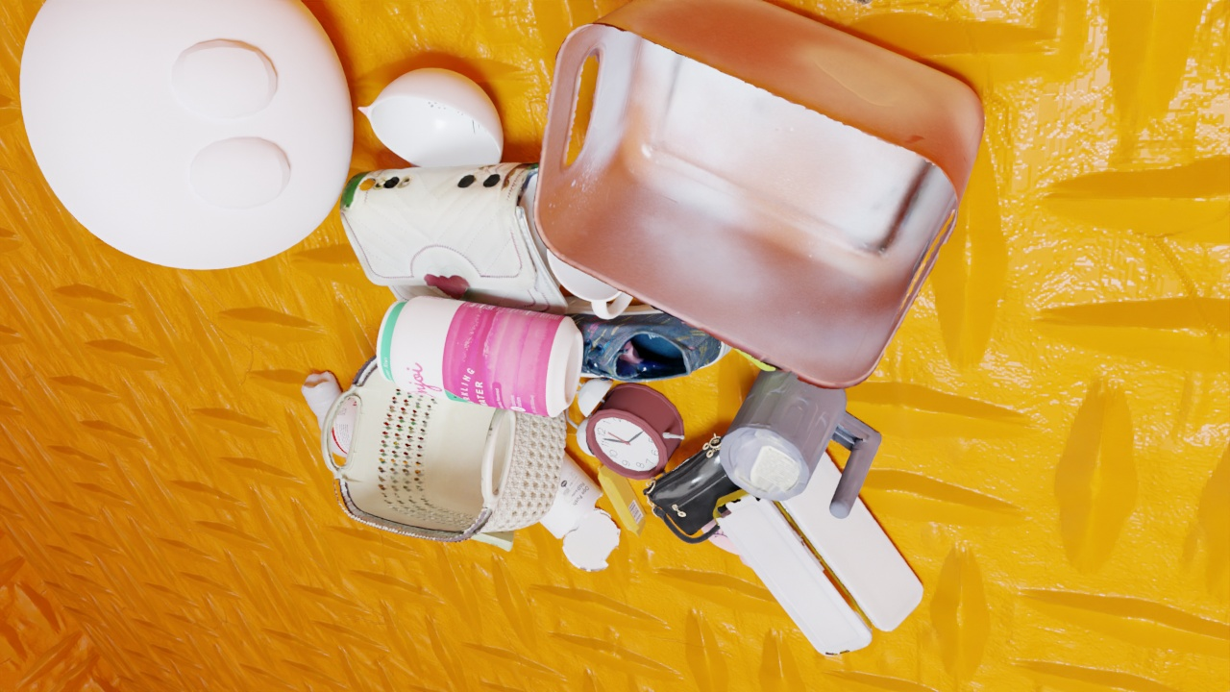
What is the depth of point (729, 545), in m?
0.875
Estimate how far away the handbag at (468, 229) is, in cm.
79.6
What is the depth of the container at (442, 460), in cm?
91.0
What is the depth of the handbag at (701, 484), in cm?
85.5
